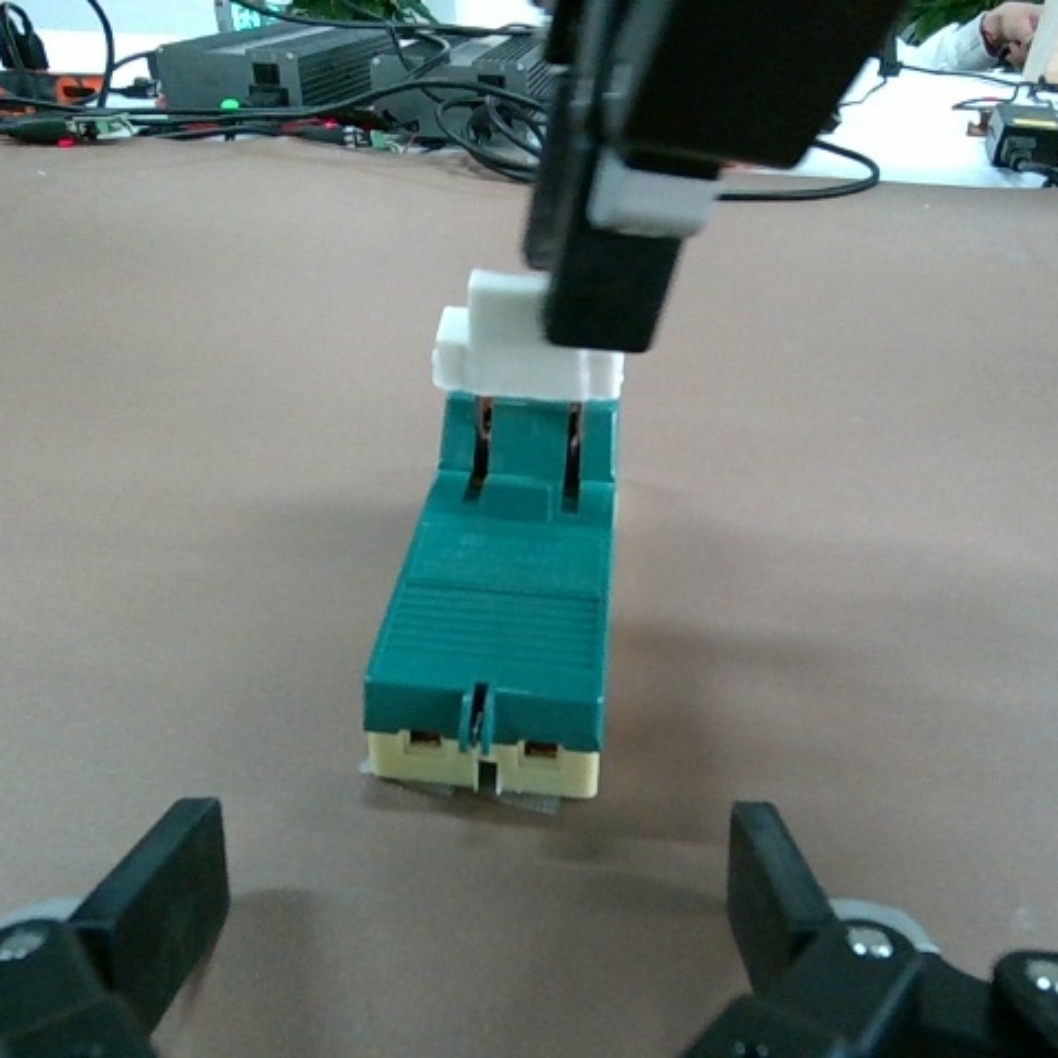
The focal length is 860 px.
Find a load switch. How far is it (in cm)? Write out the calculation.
Location: (501, 620)
Opposite edges: (476, 790), (527, 274)
Span in the image = sqrt((527 - 476)**2 + (790 - 274)**2) = 519 px
Physical span ~ 10.6 cm
Depth = focal length * physical span / span in the image = 860 * 10.6 / 519 = 17.6 cm
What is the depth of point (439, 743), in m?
0.158
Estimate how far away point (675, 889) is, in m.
0.150
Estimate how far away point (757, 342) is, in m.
0.347
